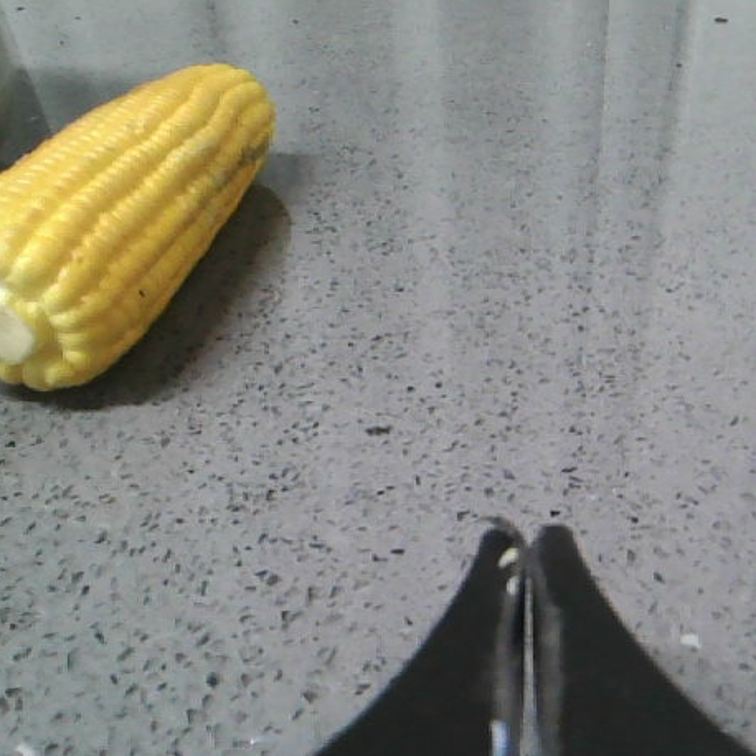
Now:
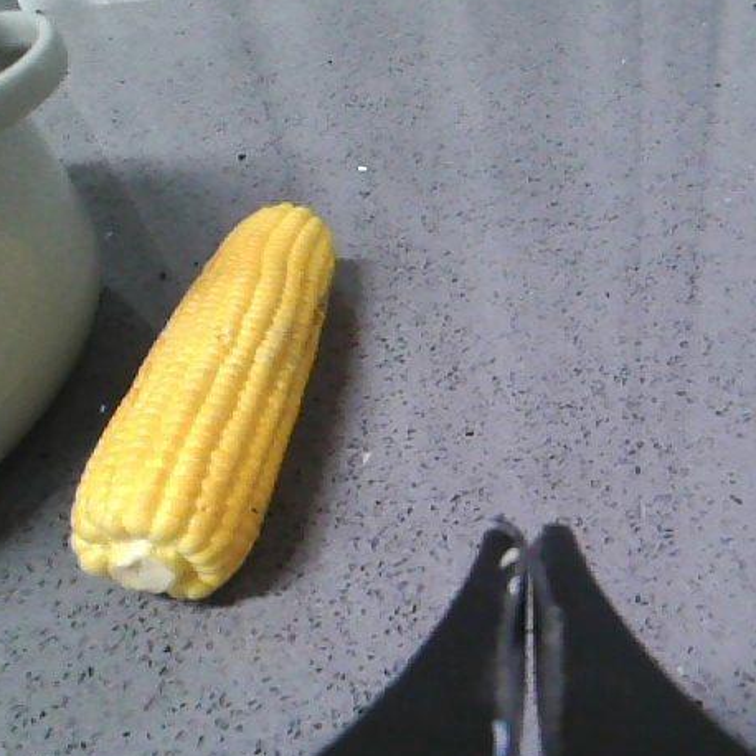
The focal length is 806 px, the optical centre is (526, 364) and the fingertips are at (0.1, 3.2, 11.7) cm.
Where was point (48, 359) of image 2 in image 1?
out of view
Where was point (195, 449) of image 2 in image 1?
[82, 203]
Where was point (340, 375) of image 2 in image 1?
[263, 236]
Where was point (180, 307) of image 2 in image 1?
[94, 110]
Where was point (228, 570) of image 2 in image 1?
[99, 351]
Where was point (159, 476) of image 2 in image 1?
[33, 215]
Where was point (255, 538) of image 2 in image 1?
[137, 333]
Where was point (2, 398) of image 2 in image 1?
out of view
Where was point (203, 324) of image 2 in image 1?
[116, 117]
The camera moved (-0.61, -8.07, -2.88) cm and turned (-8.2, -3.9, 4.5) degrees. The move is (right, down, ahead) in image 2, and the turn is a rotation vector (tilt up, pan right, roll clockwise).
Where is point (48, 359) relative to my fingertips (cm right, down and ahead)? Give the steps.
Match in image 1: out of view, so can't triangulate
Depth by eye ≈ 26.5 cm
Right of the camera ≈ -15.5 cm
Down from the camera ≈ -0.2 cm
From the fingertips = (right, down, depth) − fingertips = (-15.5, -0.2, 26.5) − (0.1, 3.2, 11.7) = (-15.6, -3.4, 14.8) cm
If I closed now, would that point be between the fingertips? no
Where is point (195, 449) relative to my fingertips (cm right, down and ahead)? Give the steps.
Match in image 1: (82, 203)
Lens distortion: small
Corrected for the turn = (82, 203) rotated by (8.2, 3.9, -4.5) degrees = (121, 121)
Shift in y = 121 − 449 = -328 px
Pixels from centre = 121 − 364 = -243 px
Depth = (focal length × move down − pixels from centre × move ahead) ÷ shift = (806 × (-8.07) − (-243) × (-2.88)) ÷ (-328) = (-6504.42 − 699.84) ÷ (-328) = -7204.26 ÷ (-328) = 22.0 cm
Right of the camera = (x − centre x) × depth ÷ focal length = (195 − 526) × 22.0 ÷ 806 = -9.0 cm
Down from the camera = (y − centre y) × depth ÷ focal length = (449 − 364) × 22.0 ÷ 806 = 2.3 cm
From the fingertips = (right, down, depth) − fingertips = (-9.0, 2.3, 22.0) − (0.1, 3.2, 11.7) = (-9.1, -0.9, 10.3) cm
If I closed now, would that point be between the fingertips? no
